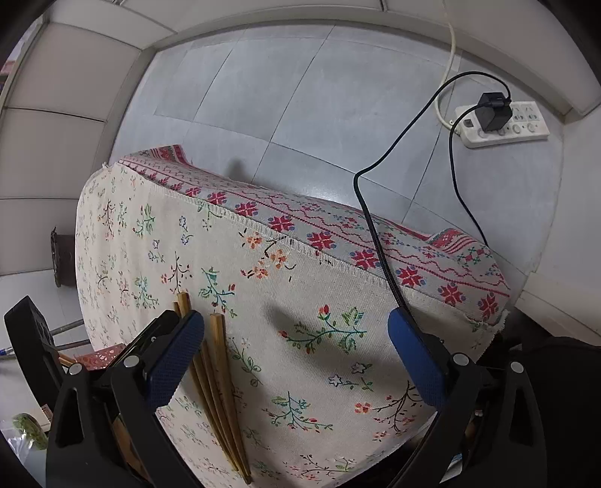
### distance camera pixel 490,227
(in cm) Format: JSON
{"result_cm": 28.4}

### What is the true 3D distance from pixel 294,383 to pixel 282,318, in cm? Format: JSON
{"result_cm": 5.1}

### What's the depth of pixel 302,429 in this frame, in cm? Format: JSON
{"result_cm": 14.3}

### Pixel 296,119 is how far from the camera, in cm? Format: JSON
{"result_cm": 41.2}

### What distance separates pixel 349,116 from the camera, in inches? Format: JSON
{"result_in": 14.5}

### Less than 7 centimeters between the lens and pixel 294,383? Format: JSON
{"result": false}

